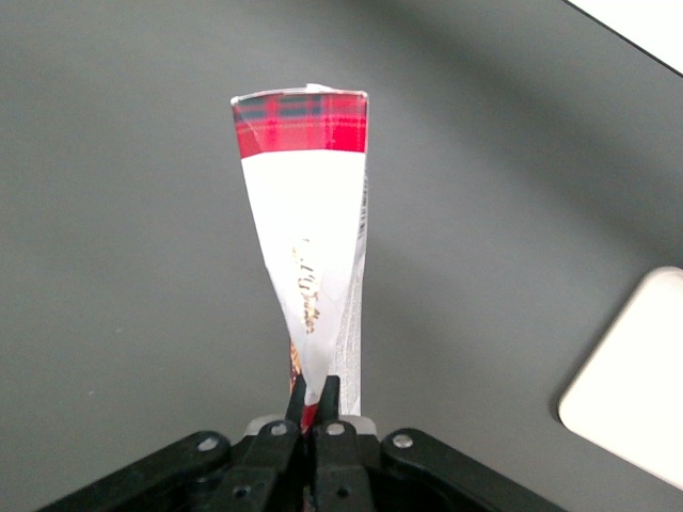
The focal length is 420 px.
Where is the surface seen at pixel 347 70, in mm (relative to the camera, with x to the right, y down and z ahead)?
(3, -243, 526)

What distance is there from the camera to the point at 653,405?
589 mm

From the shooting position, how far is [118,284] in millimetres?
590

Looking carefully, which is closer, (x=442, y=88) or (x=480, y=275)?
(x=442, y=88)

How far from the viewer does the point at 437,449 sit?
0.10 m

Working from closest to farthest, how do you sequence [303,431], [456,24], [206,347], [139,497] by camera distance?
[139,497] → [303,431] → [456,24] → [206,347]

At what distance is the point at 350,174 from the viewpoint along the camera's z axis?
0.14m

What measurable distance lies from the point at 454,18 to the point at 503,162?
7.45 inches

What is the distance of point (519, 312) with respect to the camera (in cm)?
57.4

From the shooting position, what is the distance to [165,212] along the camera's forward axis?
0.57 m

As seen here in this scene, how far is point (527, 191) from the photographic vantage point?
1.787ft

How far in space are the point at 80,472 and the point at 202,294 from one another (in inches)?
14.19

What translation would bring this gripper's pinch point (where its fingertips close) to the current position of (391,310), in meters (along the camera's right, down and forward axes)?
(0.077, 0.017, 0.418)

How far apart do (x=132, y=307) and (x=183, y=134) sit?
257 millimetres

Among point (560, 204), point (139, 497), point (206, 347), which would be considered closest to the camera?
point (139, 497)

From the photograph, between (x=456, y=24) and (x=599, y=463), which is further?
(x=599, y=463)

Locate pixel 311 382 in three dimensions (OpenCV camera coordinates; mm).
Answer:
(-11, 40, 138)

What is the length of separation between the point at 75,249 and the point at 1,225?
10.7 centimetres

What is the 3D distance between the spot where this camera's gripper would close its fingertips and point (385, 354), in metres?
0.44

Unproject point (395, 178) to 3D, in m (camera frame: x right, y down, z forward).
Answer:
(0.067, -0.110, 0.548)

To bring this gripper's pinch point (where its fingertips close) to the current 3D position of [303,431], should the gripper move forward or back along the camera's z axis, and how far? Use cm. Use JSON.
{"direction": "back", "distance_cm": 4.2}

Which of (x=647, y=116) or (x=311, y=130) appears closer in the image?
(x=311, y=130)

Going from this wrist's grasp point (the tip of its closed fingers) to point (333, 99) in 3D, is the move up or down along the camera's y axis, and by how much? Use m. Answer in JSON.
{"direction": "up", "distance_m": 0.106}

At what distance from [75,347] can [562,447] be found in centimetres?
73.9

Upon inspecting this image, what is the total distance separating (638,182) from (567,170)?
9.5 centimetres

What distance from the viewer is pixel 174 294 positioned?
0.59m

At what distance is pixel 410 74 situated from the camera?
20.64 inches
